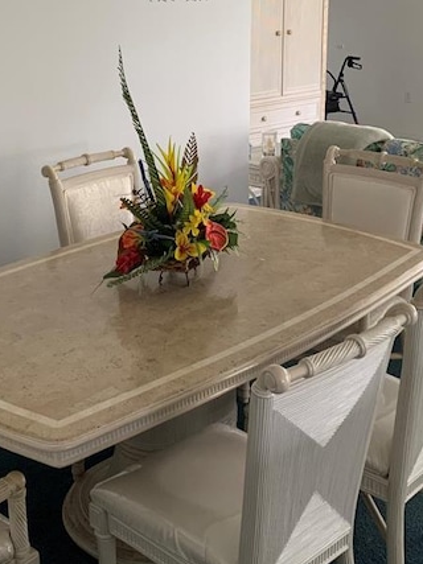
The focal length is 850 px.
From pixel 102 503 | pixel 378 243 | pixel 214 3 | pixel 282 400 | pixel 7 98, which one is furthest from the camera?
pixel 214 3

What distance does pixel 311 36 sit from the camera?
624 cm

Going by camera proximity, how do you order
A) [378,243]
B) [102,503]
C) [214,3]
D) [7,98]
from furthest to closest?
1. [214,3]
2. [7,98]
3. [378,243]
4. [102,503]

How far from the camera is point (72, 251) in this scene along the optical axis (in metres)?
2.87

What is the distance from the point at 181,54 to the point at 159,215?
2010mm

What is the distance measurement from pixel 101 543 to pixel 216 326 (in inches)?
24.0

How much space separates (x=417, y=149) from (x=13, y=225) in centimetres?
191

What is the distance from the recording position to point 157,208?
2.43 meters

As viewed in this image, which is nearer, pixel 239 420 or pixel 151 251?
pixel 151 251

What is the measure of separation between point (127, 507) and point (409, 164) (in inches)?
91.8

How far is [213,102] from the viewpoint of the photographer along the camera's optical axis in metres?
4.44

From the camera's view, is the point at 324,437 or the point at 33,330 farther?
the point at 33,330

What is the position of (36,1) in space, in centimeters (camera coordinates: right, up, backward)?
(-76, 121, -353)

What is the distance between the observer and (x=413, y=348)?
2.09 m

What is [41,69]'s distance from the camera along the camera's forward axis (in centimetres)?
363

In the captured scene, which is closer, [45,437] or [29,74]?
[45,437]

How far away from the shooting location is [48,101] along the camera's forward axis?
3698 millimetres

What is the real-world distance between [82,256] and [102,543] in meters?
0.96

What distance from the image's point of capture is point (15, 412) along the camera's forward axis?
1.87 metres

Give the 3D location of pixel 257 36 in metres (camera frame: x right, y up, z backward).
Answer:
(0.32, 1.72, -5.82)

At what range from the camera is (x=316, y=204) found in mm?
4521

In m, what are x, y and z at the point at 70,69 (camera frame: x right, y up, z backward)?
(-0.64, 0.96, -3.75)

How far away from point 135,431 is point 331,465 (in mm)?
437
